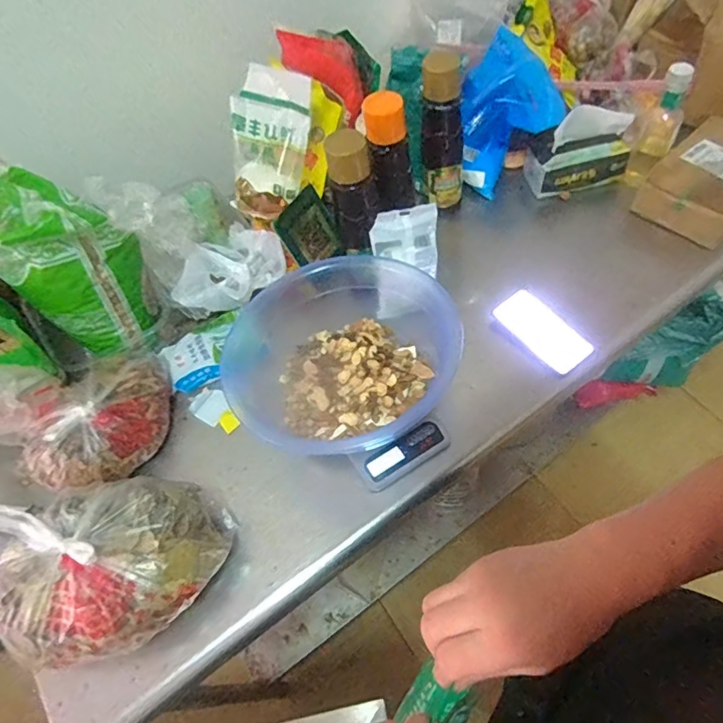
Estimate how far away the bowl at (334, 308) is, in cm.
70.2
